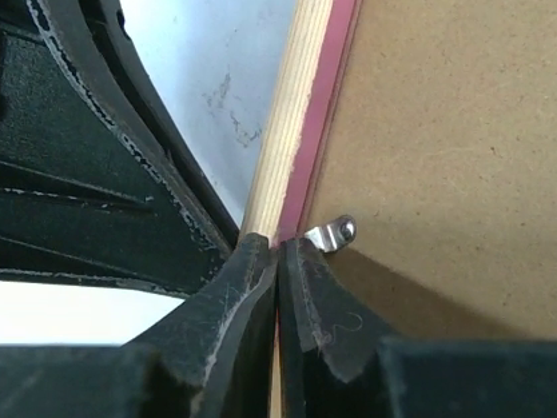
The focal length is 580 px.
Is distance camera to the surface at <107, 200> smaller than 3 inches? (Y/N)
N.

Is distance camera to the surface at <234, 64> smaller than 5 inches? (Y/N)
N.

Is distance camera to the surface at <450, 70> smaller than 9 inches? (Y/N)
Y.

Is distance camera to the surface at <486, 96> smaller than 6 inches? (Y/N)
Y.

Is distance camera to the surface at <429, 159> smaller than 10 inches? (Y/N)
Y.

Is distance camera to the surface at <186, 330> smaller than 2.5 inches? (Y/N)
N.

